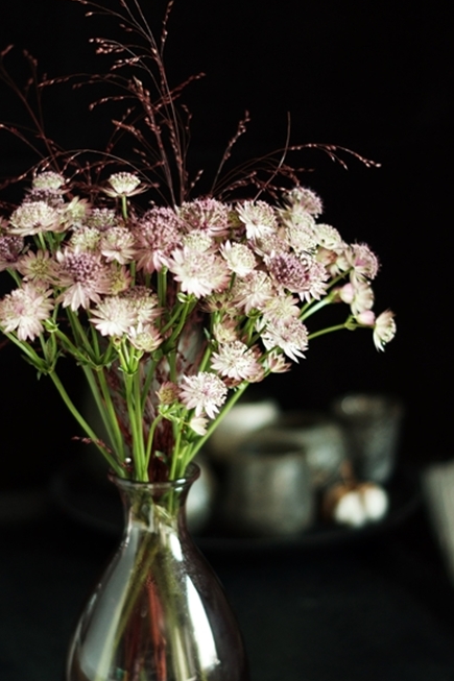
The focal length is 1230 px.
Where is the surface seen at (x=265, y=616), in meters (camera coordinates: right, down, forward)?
(0.04, 0.27, 1.18)

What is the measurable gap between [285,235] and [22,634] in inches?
22.9

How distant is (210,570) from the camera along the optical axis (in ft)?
2.66

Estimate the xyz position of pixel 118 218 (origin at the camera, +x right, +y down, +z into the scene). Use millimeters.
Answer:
(-67, -76, 766)

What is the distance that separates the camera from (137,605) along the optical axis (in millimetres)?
786

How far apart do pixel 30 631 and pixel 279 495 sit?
0.97 ft

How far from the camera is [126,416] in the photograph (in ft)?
2.60

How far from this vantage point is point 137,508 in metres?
0.79

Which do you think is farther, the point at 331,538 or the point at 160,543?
the point at 331,538

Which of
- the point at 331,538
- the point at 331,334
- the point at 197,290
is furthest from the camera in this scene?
the point at 331,334

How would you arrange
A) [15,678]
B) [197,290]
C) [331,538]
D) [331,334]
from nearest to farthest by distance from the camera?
1. [197,290]
2. [15,678]
3. [331,538]
4. [331,334]

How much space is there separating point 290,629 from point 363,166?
64cm

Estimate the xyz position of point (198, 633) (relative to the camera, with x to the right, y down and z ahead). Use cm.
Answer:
(-2, 19, 79)

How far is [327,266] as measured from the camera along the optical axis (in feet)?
2.62

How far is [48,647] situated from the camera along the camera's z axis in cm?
112

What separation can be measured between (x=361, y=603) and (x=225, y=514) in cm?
18

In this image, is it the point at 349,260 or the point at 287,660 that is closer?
the point at 349,260

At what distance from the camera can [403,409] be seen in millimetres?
1645

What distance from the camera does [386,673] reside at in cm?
106

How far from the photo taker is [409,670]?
1.07 meters

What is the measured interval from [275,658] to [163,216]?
524 mm

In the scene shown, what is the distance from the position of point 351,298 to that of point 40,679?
0.49 meters

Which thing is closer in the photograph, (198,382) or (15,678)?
(198,382)
